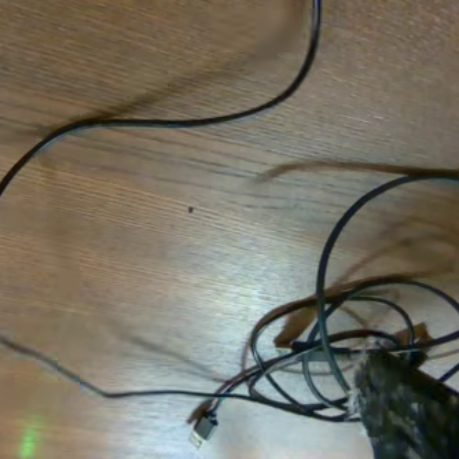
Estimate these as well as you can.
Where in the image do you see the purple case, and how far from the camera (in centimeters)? I'd need a view that shows the purple case, and this one doesn't.
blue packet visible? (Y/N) N
Let me know the depth of the plug. Measure in centimeters. Around 34.3 cm
